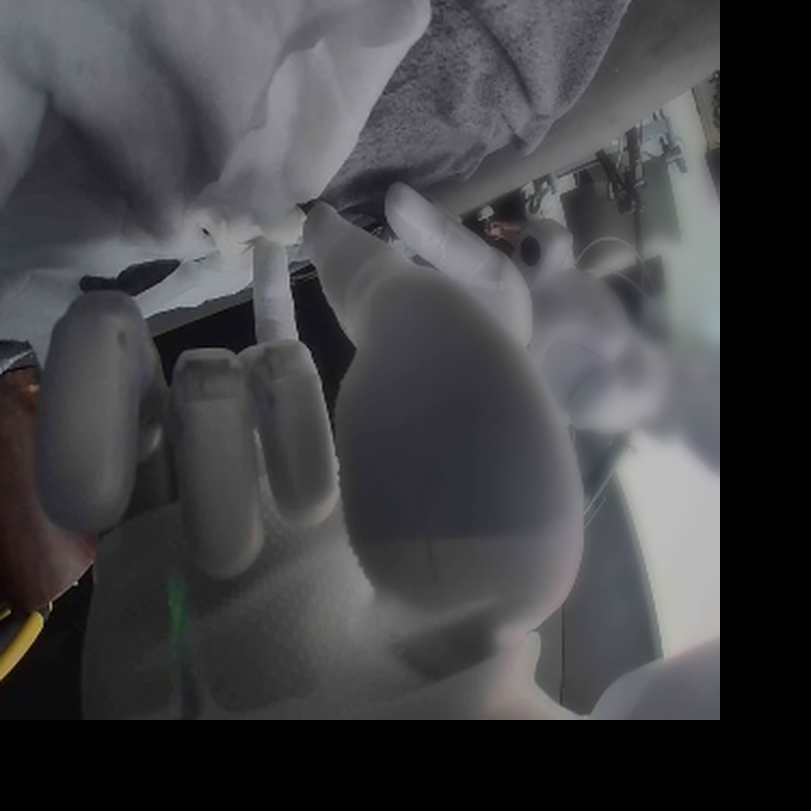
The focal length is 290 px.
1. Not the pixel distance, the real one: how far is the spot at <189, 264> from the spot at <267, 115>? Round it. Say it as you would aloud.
Nine centimetres
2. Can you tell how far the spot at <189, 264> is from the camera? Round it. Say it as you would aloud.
Thirteen centimetres
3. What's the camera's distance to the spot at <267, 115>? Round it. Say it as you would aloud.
Six centimetres
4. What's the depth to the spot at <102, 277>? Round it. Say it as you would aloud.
Nine centimetres
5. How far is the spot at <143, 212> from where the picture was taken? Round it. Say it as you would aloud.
Seven centimetres
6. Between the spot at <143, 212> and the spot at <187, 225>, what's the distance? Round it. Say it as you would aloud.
Two centimetres
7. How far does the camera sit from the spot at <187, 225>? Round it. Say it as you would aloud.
Nine centimetres
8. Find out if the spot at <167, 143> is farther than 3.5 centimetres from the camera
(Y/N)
Y
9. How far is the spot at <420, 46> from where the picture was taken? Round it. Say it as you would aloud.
Six centimetres
